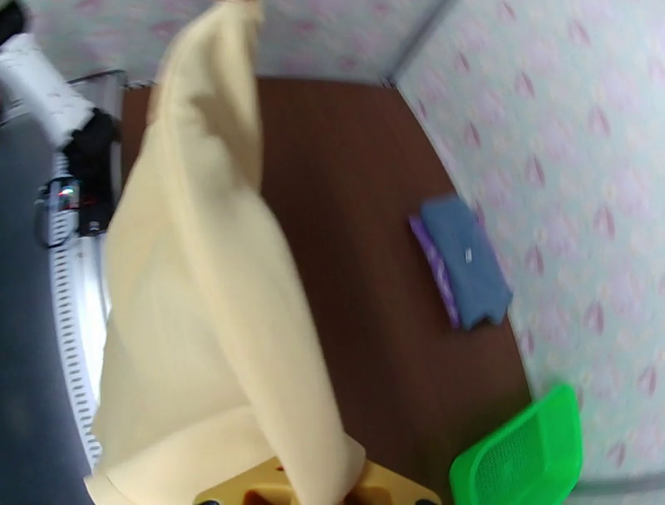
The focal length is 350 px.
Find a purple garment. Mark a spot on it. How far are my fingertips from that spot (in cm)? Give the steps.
Where the fingertips would meet: at (333, 448), depth ≈ 9.0 cm
Purple garment: at (435, 260), depth ≈ 62.7 cm
Ahead = object depth - fingertip depth = 62.7 - 9.0 = 53.7 cm
Right of the fingertips ≈ 20.0 cm
Down from the fingertips ≈ -7.6 cm
Straight-line distance = sqrt(ahead^2 + right^2 + down^2) = sqrt(53.7^2 + 20.0^2 + (-7.6)^2) = 57.8 cm
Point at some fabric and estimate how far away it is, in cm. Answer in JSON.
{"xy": [536, 99], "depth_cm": 55.4}
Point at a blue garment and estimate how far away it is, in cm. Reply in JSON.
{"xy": [481, 291], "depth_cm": 59.6}
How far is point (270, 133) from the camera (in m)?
0.60
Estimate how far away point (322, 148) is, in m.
0.63
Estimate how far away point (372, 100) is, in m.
0.74
